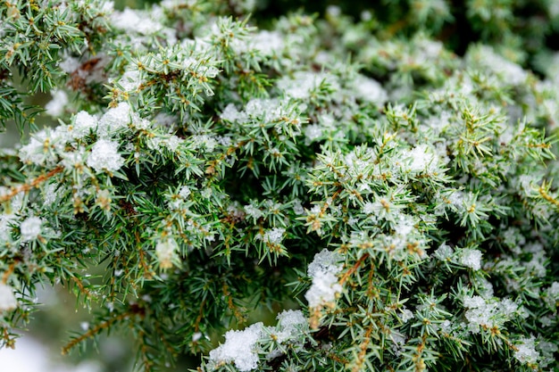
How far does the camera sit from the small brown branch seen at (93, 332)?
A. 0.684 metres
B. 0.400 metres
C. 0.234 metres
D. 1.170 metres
B.
